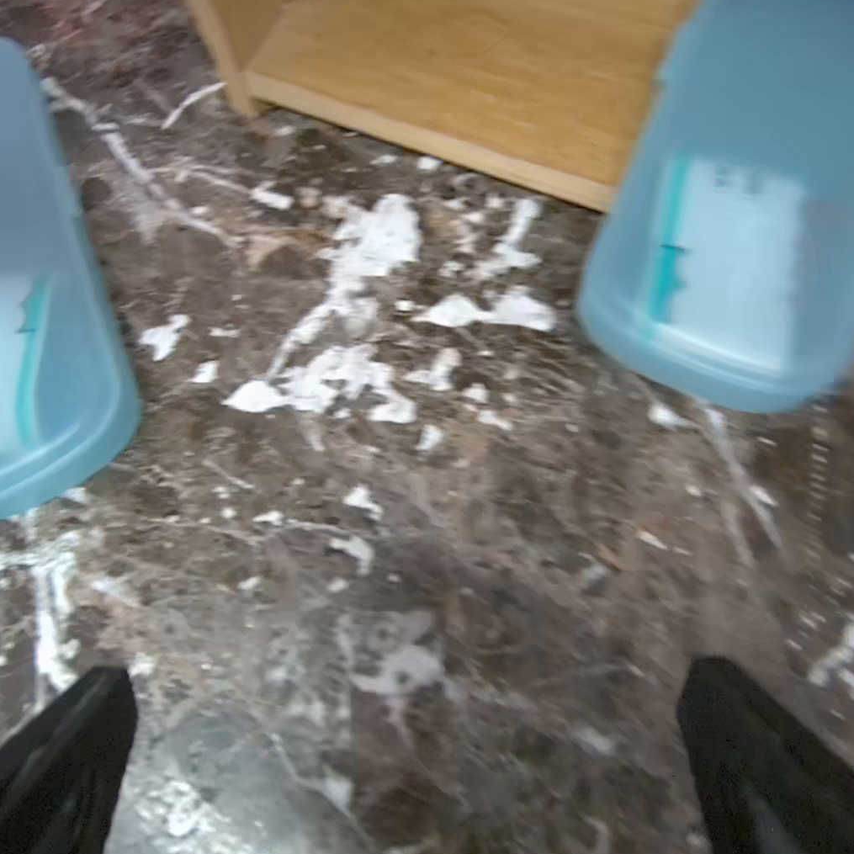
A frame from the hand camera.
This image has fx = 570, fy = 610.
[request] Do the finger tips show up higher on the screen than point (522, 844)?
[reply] Yes.
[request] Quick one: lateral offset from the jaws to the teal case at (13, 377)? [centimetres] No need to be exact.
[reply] 14 cm left, roughly.
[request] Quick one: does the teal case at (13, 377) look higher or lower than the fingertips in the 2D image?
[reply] In the 2D image, the teal case at (13, 377) appears higher than the fingertips.
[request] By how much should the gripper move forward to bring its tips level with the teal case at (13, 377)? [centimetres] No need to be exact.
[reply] 11 cm.
